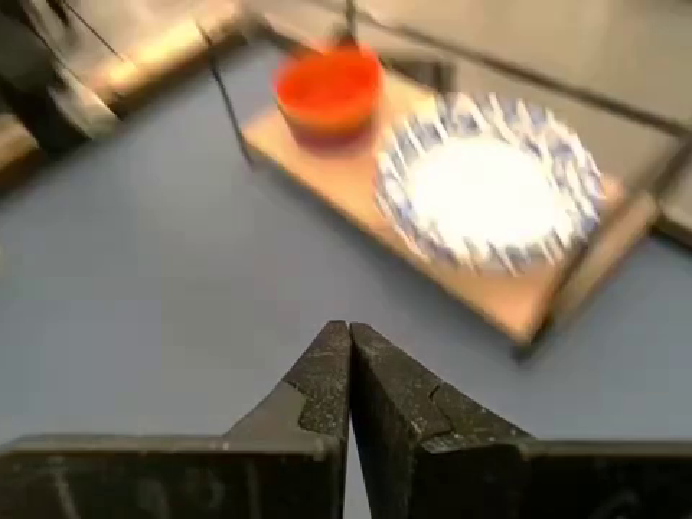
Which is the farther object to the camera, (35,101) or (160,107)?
(160,107)

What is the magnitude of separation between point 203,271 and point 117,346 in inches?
4.87

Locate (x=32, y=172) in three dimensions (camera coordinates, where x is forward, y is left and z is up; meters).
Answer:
(0.664, 0.479, 0.134)

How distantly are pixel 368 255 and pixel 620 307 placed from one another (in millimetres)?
247

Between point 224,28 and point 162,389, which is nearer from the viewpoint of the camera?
point 162,389

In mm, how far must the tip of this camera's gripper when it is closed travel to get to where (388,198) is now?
331

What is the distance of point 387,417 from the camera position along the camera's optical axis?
71 millimetres

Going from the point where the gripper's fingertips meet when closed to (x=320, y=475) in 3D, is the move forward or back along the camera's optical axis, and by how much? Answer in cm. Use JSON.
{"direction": "back", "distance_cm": 7.6}

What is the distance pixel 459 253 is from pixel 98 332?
386mm

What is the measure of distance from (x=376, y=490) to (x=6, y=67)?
0.693 metres

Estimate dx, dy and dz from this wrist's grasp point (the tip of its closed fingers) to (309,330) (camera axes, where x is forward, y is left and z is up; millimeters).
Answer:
(358, 39, -53)

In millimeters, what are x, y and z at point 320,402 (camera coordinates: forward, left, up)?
(66, 4, -21)

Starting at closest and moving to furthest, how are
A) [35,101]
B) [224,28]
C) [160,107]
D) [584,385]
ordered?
[584,385] → [35,101] → [160,107] → [224,28]

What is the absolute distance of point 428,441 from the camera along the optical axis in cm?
5.8

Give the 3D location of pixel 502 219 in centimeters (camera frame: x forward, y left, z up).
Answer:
(41.6, -13.5, 3.4)

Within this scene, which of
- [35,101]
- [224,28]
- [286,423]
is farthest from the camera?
[224,28]

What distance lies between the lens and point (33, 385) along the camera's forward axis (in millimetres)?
450

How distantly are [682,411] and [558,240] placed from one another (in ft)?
0.571

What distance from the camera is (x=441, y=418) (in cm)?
6.3

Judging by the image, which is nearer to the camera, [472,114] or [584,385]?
[584,385]

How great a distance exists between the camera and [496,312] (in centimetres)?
41.8

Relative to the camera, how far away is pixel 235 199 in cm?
59.3

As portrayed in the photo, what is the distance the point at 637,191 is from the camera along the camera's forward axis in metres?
0.484

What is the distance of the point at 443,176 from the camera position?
488 mm

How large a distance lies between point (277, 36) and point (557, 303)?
66.2cm

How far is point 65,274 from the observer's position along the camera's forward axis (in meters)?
0.542

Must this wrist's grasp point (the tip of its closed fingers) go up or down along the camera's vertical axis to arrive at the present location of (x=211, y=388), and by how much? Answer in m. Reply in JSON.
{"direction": "down", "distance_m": 0.106}
